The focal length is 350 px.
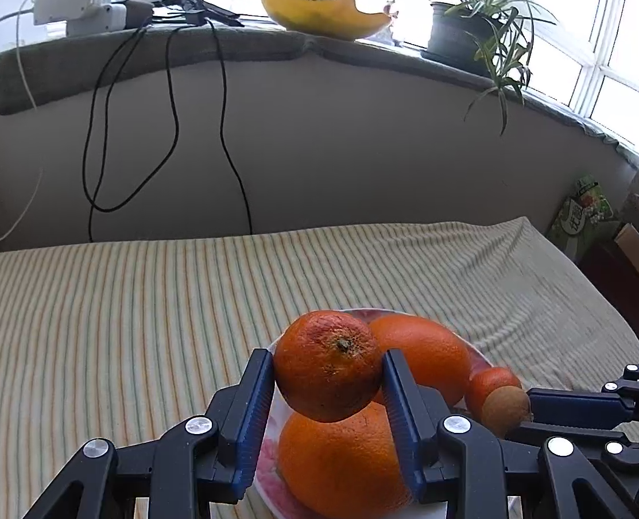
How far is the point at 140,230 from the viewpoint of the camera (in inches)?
16.91

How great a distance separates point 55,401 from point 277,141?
1.257 ft

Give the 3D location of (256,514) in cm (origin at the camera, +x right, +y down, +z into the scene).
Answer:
(-3.5, 13.7, 15.1)

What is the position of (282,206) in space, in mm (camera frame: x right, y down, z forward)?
(-54, -77, 509)

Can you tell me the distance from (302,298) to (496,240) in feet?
0.918

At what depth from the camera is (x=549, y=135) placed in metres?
0.581

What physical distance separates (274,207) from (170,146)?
0.583 ft

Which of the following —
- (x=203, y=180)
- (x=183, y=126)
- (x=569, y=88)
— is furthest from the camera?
(x=569, y=88)

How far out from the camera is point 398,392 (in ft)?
0.300

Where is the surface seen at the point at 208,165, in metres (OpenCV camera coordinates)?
(-0.142, -0.119, 0.423)

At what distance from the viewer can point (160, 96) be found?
0.344m

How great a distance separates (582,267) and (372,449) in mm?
890

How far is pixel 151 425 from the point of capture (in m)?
0.182

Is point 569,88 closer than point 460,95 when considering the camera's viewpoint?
No

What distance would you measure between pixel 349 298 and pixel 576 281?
328 millimetres

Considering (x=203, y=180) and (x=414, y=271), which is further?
(x=203, y=180)

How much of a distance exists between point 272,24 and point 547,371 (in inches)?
22.68

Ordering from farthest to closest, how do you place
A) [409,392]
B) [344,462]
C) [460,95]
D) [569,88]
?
[569,88], [460,95], [344,462], [409,392]

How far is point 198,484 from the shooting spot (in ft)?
0.207

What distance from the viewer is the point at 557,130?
0.578 meters

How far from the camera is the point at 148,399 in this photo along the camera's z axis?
0.195 m

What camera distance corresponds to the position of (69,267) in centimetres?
26.5

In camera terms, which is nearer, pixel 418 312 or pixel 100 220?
pixel 418 312
